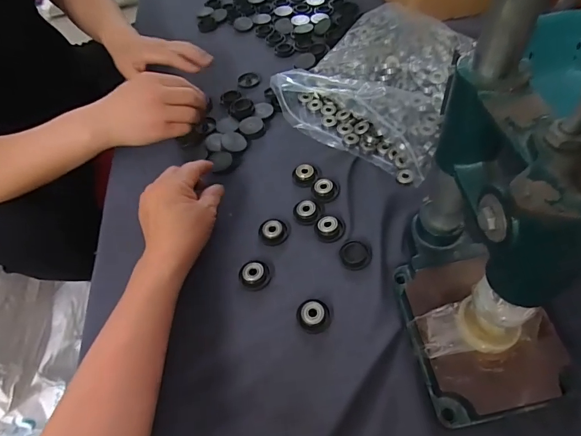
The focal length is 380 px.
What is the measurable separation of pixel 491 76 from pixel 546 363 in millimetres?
230

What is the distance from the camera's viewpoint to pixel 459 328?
30.7cm

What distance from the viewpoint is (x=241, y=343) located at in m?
0.372

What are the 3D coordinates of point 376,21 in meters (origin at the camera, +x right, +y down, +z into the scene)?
(0.136, -0.308, 0.593)

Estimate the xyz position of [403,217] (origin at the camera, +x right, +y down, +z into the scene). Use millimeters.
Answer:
(125, 0, 414)

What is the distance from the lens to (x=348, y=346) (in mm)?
350

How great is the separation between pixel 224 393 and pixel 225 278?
11.0 cm

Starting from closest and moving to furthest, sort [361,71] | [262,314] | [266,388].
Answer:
1. [266,388]
2. [262,314]
3. [361,71]

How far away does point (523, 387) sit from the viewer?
286mm

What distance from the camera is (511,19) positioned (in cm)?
19.7

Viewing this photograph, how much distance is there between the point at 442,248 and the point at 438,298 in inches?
2.10

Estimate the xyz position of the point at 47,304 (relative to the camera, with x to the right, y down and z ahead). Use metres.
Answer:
(-0.425, 0.152, 0.712)

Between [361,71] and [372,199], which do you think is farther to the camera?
[361,71]

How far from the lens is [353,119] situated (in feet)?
1.670

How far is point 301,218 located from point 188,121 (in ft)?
0.594

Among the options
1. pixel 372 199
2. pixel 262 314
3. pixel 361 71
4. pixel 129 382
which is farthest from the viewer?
pixel 361 71

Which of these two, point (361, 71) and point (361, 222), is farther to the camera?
point (361, 71)

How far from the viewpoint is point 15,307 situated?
2.210 feet

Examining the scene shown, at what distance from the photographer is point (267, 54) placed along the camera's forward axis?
0.635 meters

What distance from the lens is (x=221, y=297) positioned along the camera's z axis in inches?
15.62

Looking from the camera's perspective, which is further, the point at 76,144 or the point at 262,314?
the point at 76,144

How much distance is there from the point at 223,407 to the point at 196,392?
0.102 feet

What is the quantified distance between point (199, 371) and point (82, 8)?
0.626 m
